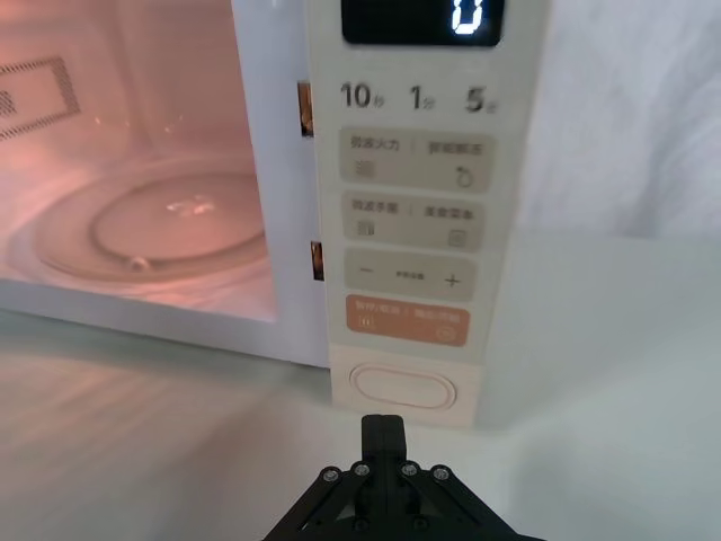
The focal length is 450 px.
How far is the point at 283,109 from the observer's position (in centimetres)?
17.9

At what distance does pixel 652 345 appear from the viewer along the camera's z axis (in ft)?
1.07

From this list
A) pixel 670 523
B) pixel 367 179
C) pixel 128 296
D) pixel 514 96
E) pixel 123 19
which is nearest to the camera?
pixel 514 96

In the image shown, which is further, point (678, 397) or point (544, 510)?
point (678, 397)

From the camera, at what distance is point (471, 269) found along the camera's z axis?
19.7 cm

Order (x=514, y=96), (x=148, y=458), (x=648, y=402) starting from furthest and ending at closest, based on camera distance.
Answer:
(x=648, y=402)
(x=148, y=458)
(x=514, y=96)

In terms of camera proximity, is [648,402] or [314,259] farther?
[648,402]

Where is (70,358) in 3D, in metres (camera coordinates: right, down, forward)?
(-0.215, 0.063, 0.326)

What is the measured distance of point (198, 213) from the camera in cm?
42.1

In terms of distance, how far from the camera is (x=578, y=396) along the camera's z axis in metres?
0.29

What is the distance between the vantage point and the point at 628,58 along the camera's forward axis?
43.6 centimetres

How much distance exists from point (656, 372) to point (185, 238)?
0.38 m

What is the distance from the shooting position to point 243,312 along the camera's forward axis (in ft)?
0.98

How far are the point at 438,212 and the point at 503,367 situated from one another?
0.17 m

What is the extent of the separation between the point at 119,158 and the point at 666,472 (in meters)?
0.58

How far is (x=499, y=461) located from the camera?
251 millimetres

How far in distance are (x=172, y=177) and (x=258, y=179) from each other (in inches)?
13.58

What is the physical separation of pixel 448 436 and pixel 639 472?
105 mm

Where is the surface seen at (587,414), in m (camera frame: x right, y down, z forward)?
(0.143, 0.089, 0.277)

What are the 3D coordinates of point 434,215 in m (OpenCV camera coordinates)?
(0.031, -0.024, 0.187)

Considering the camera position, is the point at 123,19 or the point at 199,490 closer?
the point at 199,490

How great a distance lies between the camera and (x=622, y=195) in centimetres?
50.6

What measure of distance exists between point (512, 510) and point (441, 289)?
4.90 inches
